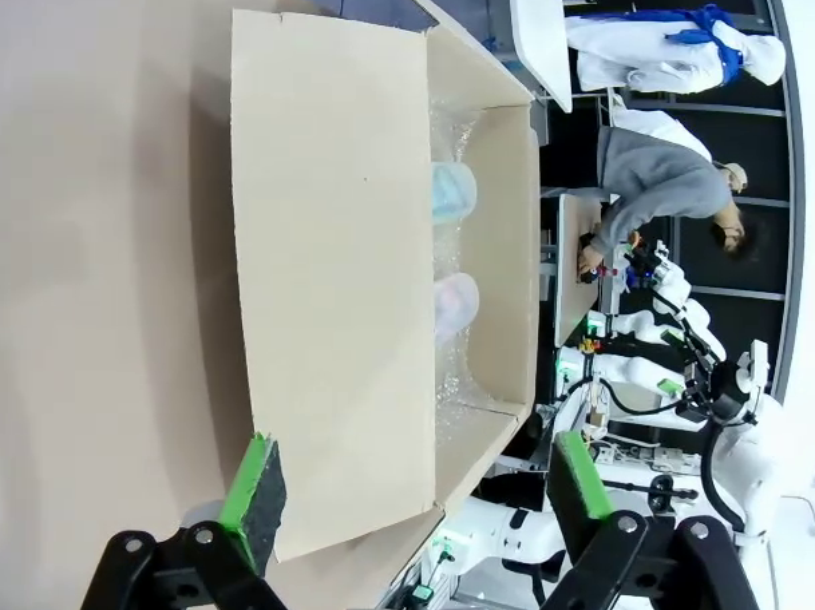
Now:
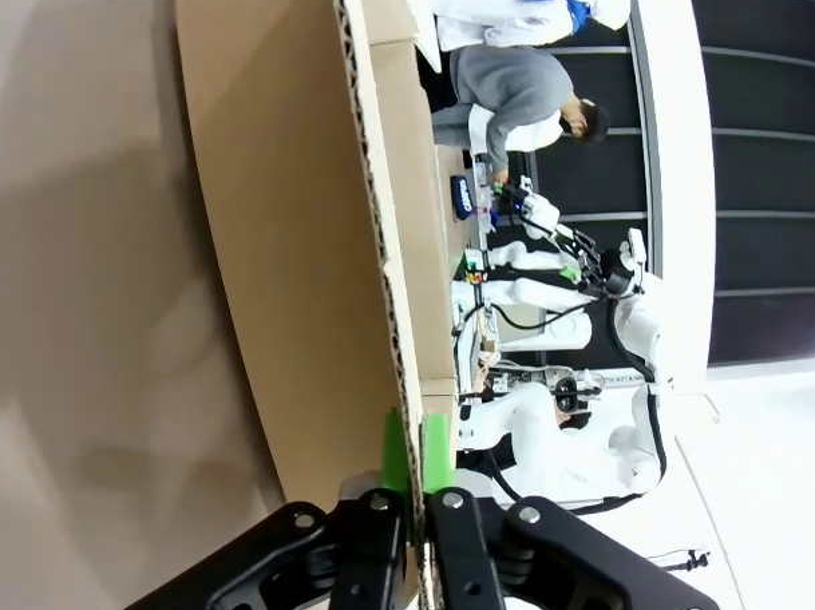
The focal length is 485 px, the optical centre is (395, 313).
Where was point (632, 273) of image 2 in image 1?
[746, 396]
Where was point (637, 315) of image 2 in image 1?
[743, 447]
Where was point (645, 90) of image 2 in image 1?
[797, 160]
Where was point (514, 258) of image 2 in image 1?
[639, 329]
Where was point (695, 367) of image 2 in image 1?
[805, 470]
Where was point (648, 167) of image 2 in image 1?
[792, 246]
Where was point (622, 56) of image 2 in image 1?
[775, 120]
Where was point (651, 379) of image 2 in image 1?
[739, 528]
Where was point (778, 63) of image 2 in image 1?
out of view
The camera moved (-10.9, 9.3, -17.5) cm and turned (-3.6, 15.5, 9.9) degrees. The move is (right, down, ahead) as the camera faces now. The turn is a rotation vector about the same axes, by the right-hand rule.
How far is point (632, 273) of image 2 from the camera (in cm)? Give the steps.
In image 1: (746, 396)
Lens distortion: too large to triangulate
Depth by eye ≈ 92.5 cm
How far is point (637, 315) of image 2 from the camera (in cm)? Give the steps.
In image 1: (743, 447)
Lens distortion: too large to triangulate
Depth by eye ≈ 94.9 cm
